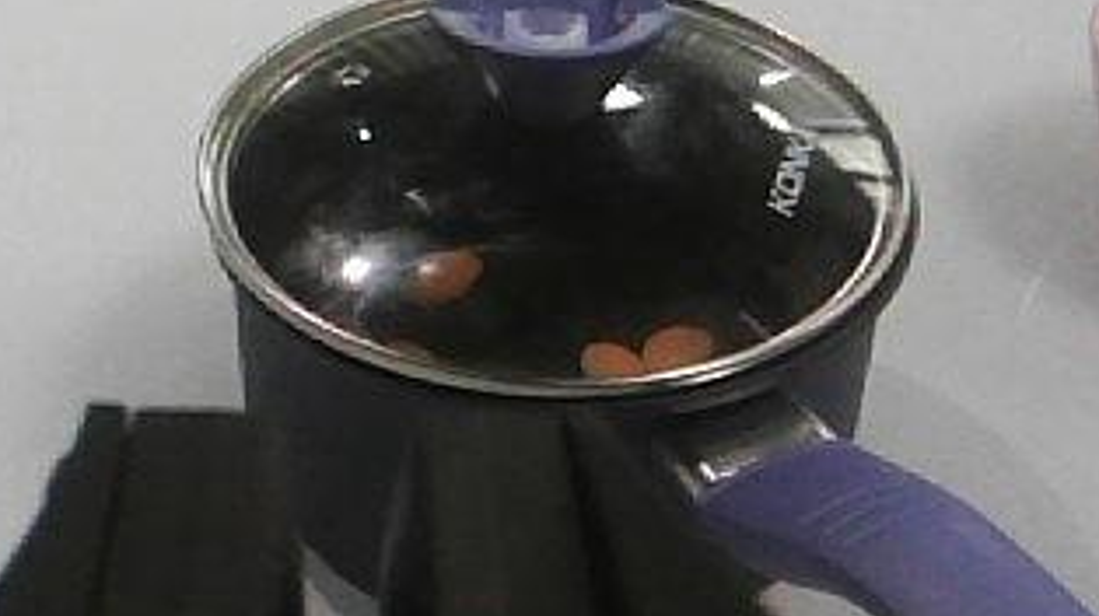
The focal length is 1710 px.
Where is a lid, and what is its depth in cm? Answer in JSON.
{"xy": [698, 218], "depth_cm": 39.4}
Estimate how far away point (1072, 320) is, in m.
0.499
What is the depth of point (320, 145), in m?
0.447
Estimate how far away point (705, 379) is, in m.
0.358
